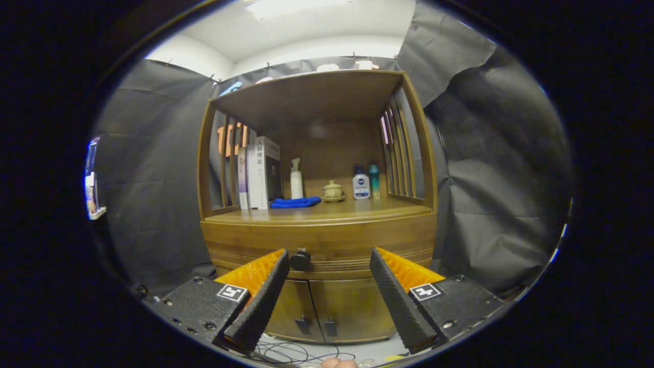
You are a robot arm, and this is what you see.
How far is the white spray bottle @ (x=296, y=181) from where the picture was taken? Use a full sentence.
The camera sees the white spray bottle @ (x=296, y=181) at a depth of 609 millimetres.
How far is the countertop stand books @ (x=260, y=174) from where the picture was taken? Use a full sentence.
The camera sees the countertop stand books @ (x=260, y=174) at a depth of 497 millimetres.
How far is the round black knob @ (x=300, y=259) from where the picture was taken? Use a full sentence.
The camera sees the round black knob @ (x=300, y=259) at a depth of 261 millimetres.
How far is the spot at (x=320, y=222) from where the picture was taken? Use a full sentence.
The camera sees the spot at (x=320, y=222) at a depth of 301 millimetres.
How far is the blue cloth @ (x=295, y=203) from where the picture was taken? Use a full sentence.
The camera sees the blue cloth @ (x=295, y=203) at a depth of 511 millimetres.
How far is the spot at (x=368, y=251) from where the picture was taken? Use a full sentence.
The camera sees the spot at (x=368, y=251) at a depth of 288 millimetres.
